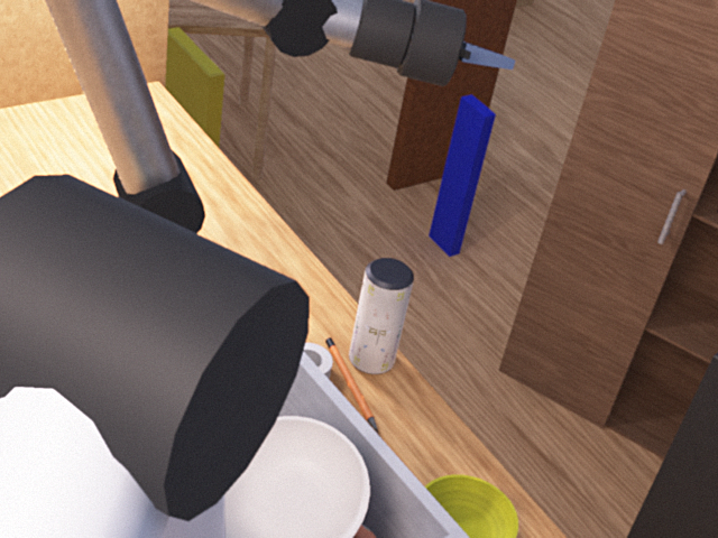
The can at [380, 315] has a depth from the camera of 1.192 m.
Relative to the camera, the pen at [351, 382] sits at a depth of 1.225 m.
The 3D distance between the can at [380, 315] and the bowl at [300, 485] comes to 0.259 m.
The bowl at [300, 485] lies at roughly 0.992 m from the camera.
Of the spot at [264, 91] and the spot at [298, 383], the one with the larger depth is the spot at [264, 91].
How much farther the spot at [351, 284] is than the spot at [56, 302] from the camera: 2.420 m.
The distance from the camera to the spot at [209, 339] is 0.291 m.
